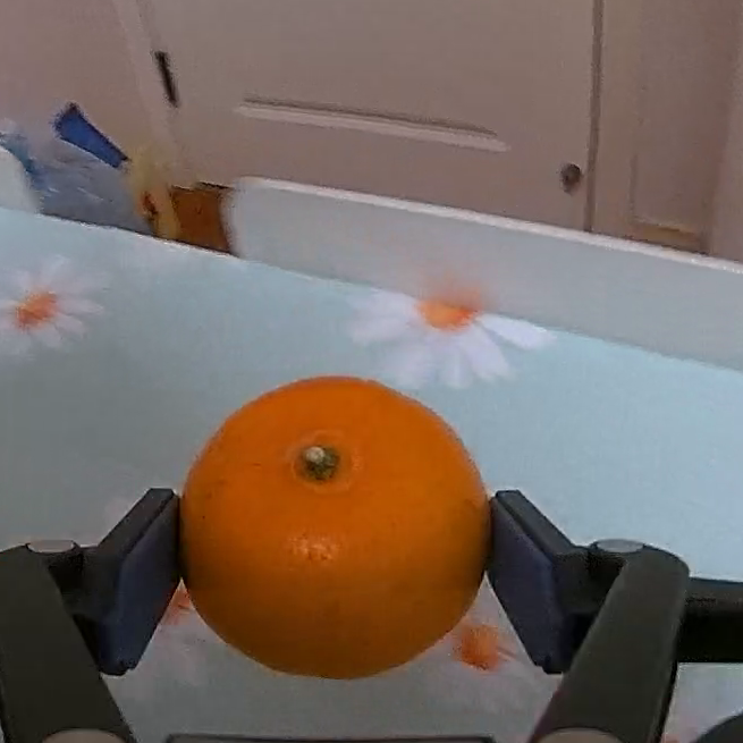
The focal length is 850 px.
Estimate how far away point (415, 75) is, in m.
1.268
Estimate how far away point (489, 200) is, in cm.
138.5
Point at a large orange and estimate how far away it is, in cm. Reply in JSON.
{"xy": [331, 522], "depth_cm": 11.9}
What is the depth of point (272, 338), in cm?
27.8
